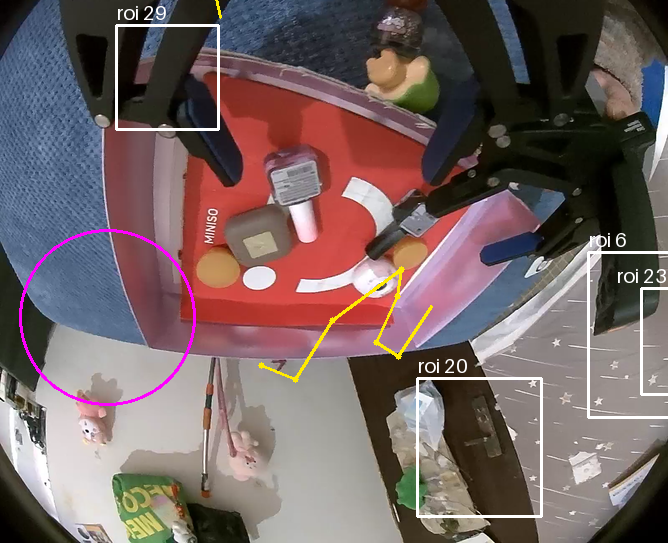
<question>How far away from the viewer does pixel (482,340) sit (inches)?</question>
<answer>roughly 28.0 inches</answer>
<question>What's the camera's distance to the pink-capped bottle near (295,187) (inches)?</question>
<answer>roughly 6.4 inches</answer>
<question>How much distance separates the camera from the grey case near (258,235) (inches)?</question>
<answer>roughly 7.2 inches</answer>
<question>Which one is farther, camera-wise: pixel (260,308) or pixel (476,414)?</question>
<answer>pixel (476,414)</answer>
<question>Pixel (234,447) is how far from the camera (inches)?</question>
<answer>roughly 31.4 inches</answer>
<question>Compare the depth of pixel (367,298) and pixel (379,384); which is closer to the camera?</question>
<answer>pixel (367,298)</answer>
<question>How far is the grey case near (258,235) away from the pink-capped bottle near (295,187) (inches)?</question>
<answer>roughly 1.9 inches</answer>
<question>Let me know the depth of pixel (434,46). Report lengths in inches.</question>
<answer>roughly 4.9 inches</answer>
